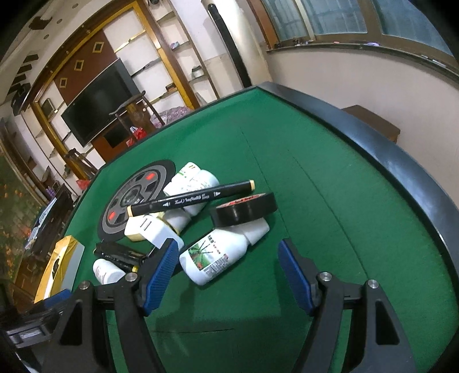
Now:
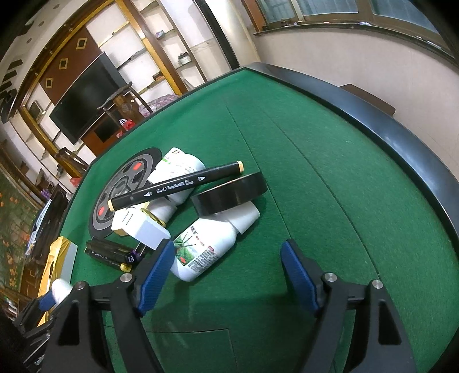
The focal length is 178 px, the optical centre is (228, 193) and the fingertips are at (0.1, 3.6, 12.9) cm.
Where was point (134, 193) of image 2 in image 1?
[153, 202]
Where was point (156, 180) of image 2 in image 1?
[173, 191]
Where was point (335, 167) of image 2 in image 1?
[336, 188]
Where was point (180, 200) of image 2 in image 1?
[194, 212]
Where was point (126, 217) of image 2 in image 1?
[144, 224]
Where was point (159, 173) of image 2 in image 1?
[175, 185]
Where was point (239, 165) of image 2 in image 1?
[251, 184]
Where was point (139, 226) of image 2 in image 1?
[157, 232]
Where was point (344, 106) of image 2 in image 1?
[348, 131]
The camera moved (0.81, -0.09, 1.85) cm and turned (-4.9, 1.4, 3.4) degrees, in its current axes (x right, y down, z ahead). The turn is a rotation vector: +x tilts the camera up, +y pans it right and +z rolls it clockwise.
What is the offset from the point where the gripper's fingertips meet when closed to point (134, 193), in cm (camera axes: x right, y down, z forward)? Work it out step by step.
Match in image 1: (153, 202)
Lens distortion: too large to triangulate
Estimated depth ≈ 15.3 cm
Right of the camera ≈ -9.0 cm
Down from the camera ≈ 0.0 cm
From the fingertips = (right, down, depth) − fingertips = (-9.0, 0.0, 15.3) − (0.1, 3.6, 12.9) = (-9.1, -3.6, 2.4) cm
Between the fingers? no
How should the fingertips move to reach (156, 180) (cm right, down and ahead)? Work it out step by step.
Match in image 1: (173, 191)
Lens distortion: too large to triangulate
Estimated depth ≈ 21.0 cm
Right of the camera ≈ -9.0 cm
Down from the camera ≈ -1.7 cm
From the fingertips = (right, down, depth) − fingertips = (-9.0, -1.7, 21.0) − (0.1, 3.6, 12.9) = (-9.1, -5.3, 8.1) cm
Between the fingers? no
